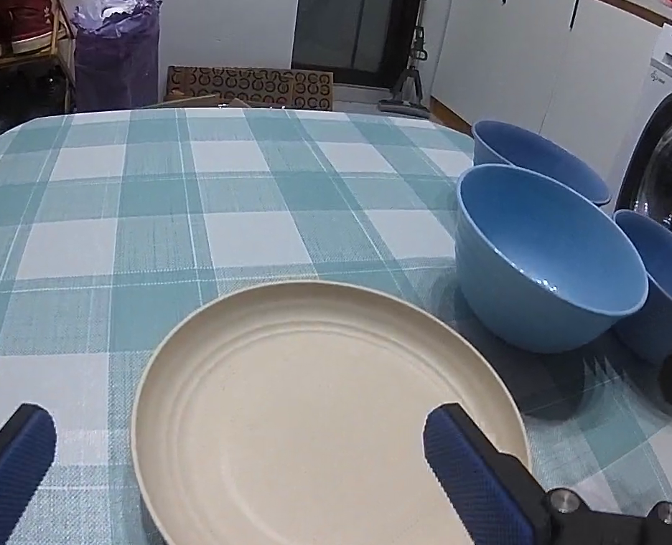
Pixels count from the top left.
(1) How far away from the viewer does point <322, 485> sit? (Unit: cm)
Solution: 20.4
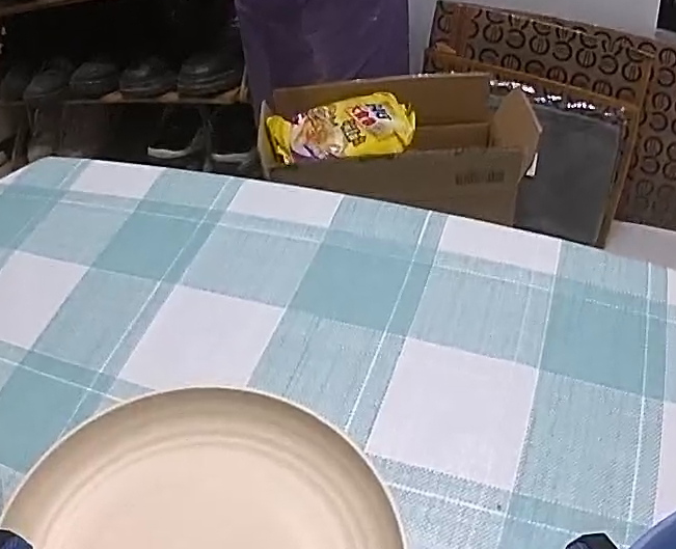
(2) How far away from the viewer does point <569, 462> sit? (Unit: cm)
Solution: 29.2
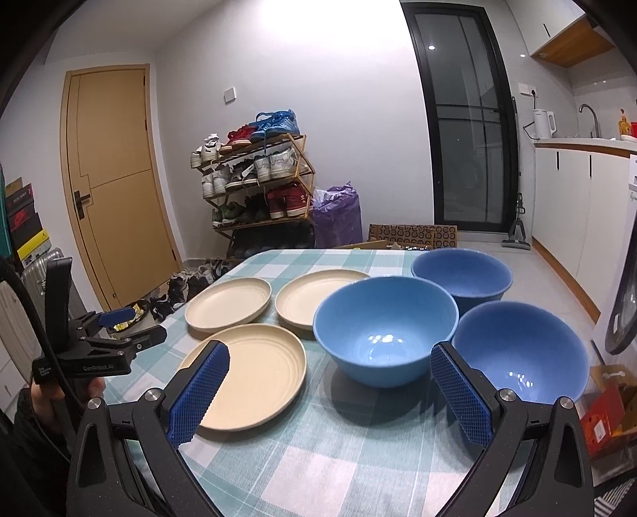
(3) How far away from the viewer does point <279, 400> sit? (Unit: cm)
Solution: 25.4
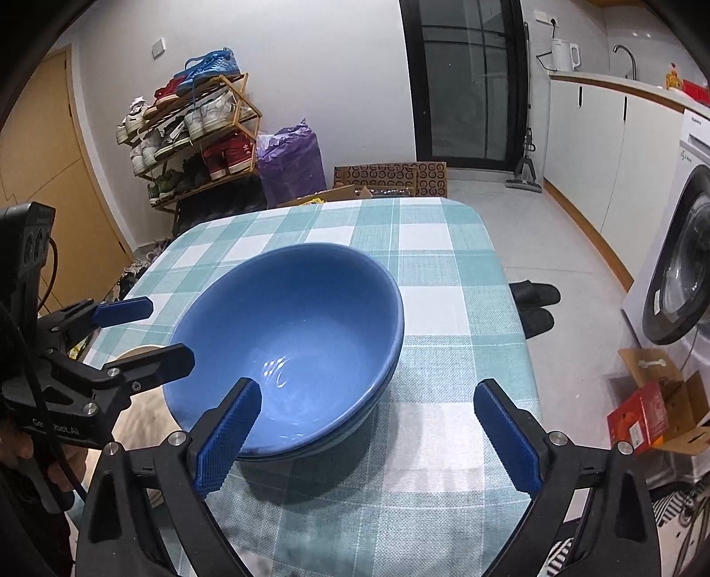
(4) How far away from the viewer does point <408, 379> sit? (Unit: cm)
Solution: 23.3
